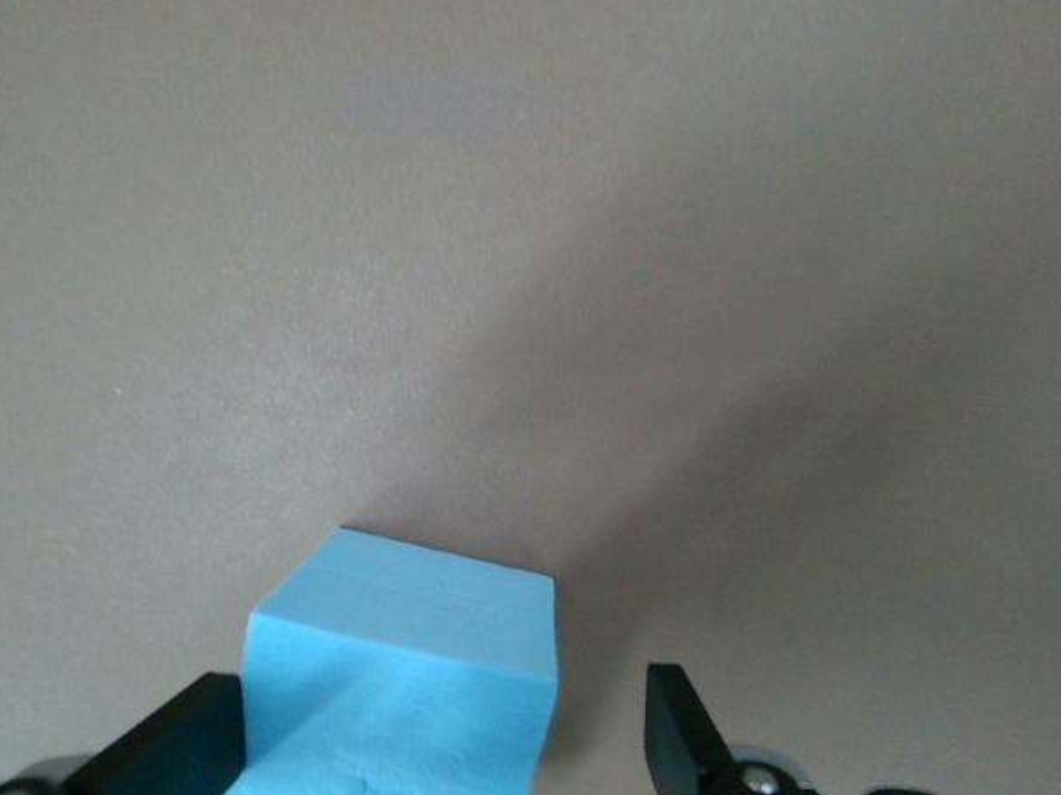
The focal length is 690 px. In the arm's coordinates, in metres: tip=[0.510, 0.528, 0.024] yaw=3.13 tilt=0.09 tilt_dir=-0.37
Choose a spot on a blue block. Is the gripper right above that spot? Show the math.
Blue block: at (402, 667)
Where the gripper would land: (449, 676)
Error right in the image: about -0.005 m
Error up in the image: about 0.015 m
Image right, in the arm's axes = (cos(yaw), sin(yaw)) = (cos(3.13), sin(3.13)) = (-1.000, 0.012)
Image up, in the arm's axes = (-sin(yaw), cos(yaw)) = (-0.012, -1.000)
Move = error right * image right + error up * image up = -0.005 * (-1.000, 0.012) + 0.015 * (-0.012, -1.000) = (0.005, -0.015) m
Goal = tip + move = (0.510, 0.528) + (0.005, -0.015) = (0.515, 0.513) m
Length of the move = sqrt(0.005^2 + (-0.015)^2) = 0.016 m
Lined up (within 0.02 m)? 0.016 < 0.02, so yes
